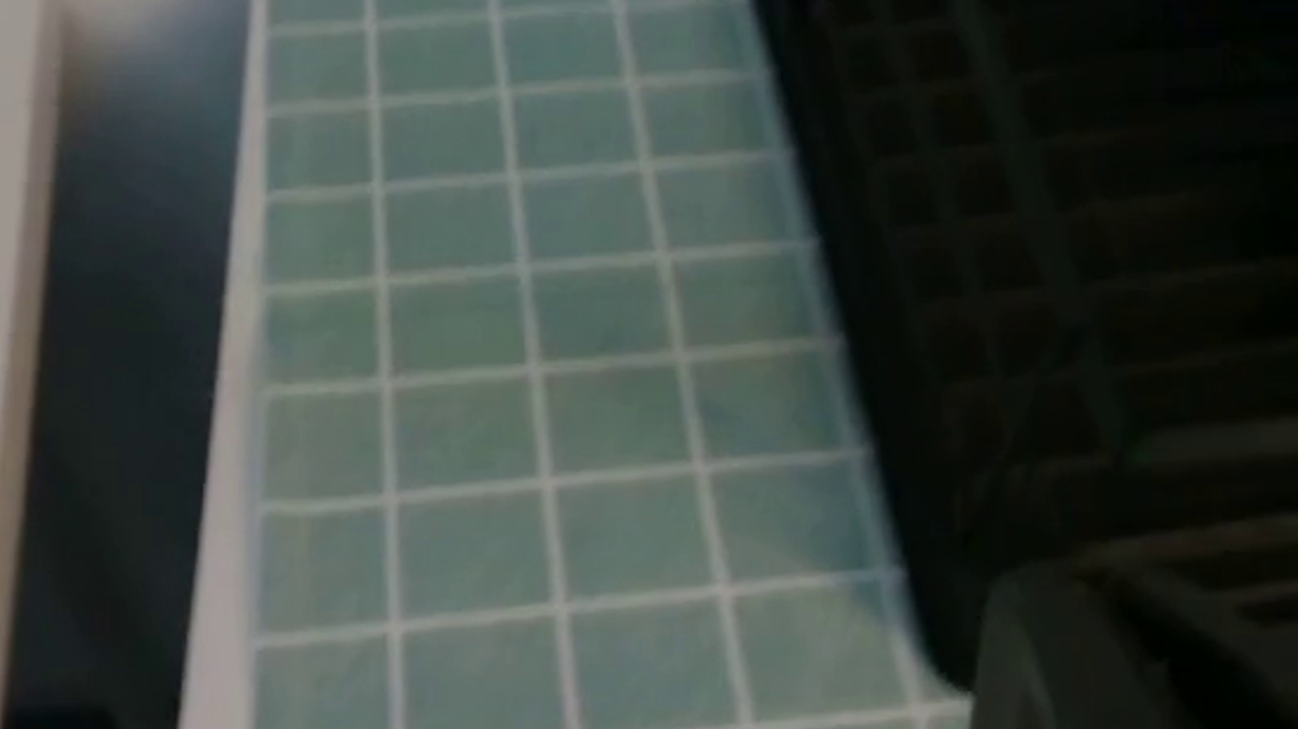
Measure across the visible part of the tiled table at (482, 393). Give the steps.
True span ~ 20.4 cm
Edges: (258, 393), (850, 393)
Span in pixels = 850 - 258 = 592 px
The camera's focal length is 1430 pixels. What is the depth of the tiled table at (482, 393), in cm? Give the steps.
Distance from the camera = focal length * true span / span in pixels = 1430 * 20.4 / 592 = 49.3 cm
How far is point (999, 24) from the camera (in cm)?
60.4
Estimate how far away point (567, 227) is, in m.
0.543
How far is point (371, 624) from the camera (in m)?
0.440
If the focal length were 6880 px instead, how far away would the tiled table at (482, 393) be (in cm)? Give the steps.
Distance from the camera = focal length * true span / span in pixels = 6880 * 20.4 / 592 = 237.1 cm
